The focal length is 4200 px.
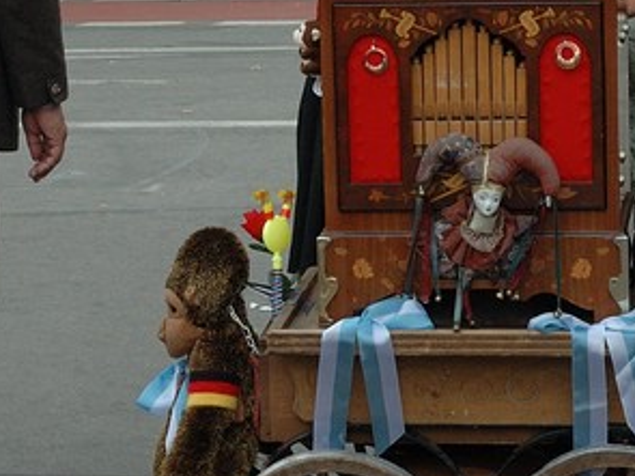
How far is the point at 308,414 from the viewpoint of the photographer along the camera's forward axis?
7.23 meters

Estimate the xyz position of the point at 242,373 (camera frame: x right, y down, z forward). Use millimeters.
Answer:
(-132, 238, 7355)

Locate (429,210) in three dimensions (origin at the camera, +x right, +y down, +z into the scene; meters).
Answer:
(0.19, -0.05, 7.22)

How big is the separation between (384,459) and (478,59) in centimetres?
71

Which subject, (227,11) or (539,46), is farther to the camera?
(227,11)

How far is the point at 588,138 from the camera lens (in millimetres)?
7147

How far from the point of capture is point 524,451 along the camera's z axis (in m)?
7.25

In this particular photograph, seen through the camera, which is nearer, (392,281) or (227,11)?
(392,281)

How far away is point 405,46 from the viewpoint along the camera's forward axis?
23.4 feet

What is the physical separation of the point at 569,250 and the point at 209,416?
0.69 metres

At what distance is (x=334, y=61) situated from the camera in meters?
7.16

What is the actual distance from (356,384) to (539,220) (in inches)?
16.6

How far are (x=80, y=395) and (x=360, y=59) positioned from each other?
12.4ft

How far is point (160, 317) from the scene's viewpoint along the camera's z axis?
12029mm

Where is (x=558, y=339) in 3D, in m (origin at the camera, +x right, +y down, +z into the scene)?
(0.40, 0.17, 7.01)

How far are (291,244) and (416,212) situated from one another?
118 cm

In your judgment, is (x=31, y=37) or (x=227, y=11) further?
(x=227, y=11)

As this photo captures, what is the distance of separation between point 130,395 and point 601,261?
12.1ft

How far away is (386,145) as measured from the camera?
23.6ft

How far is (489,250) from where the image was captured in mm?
7108

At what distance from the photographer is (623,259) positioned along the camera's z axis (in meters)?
7.19
